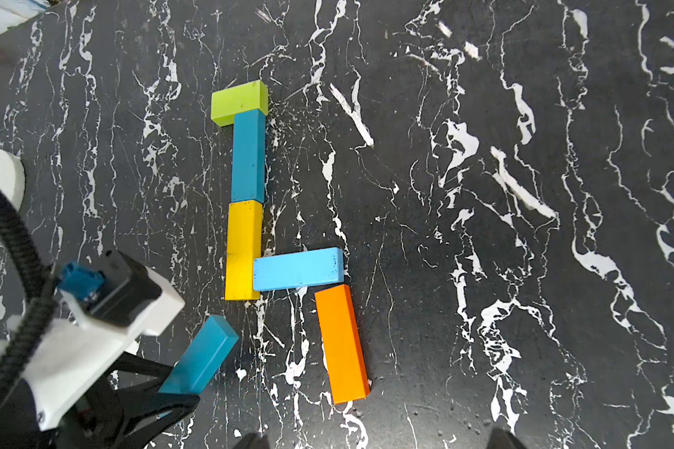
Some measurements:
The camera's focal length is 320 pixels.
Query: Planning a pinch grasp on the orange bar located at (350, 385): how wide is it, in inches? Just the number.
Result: 1.3
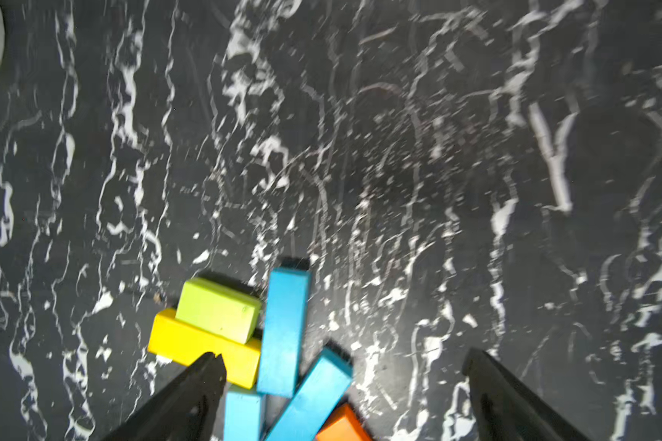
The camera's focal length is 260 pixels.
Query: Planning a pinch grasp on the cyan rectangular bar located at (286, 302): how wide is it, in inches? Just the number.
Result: 1.2
